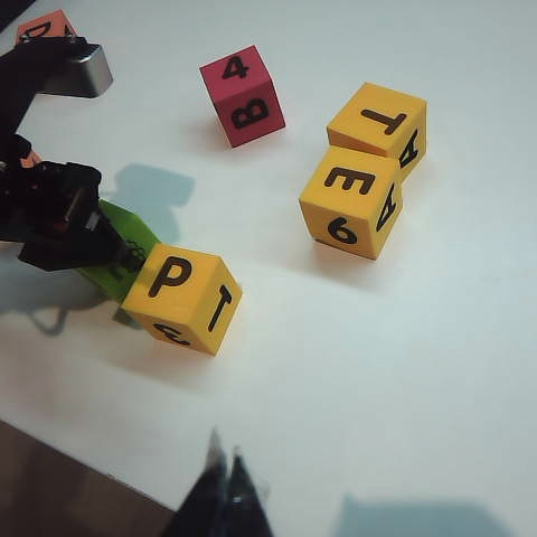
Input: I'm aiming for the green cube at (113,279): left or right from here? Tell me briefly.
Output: My answer: left.
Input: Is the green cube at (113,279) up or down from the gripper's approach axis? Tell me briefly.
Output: Go down.
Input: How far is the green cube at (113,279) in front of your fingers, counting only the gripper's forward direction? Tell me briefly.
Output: Looks like 22.1 cm.
